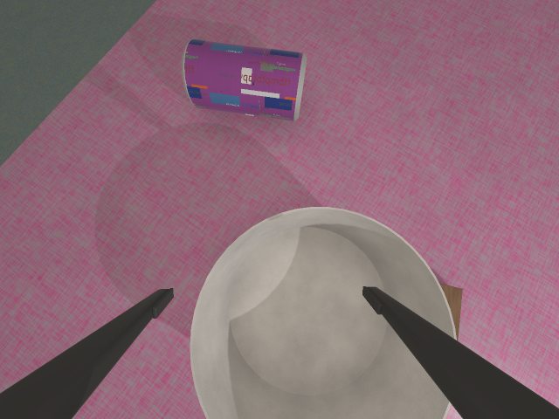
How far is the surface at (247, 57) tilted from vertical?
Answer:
Around 88 deg
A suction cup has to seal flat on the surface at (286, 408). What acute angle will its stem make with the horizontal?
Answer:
Around 8 deg
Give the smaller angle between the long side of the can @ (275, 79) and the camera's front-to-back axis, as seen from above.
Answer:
Around 82 deg
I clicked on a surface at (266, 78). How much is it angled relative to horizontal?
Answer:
Around 30 deg
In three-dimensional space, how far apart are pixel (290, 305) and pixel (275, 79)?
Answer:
Around 9 inches
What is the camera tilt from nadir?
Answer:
Around 10 deg
